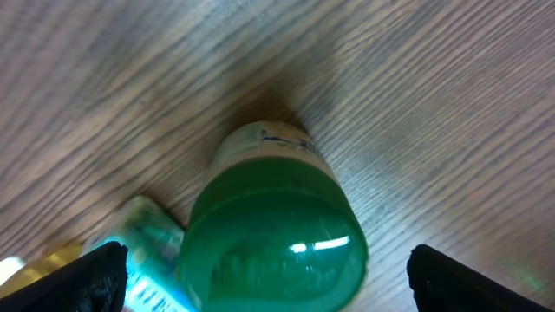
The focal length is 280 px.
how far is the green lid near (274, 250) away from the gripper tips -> Estimated at 0.3 centimetres.
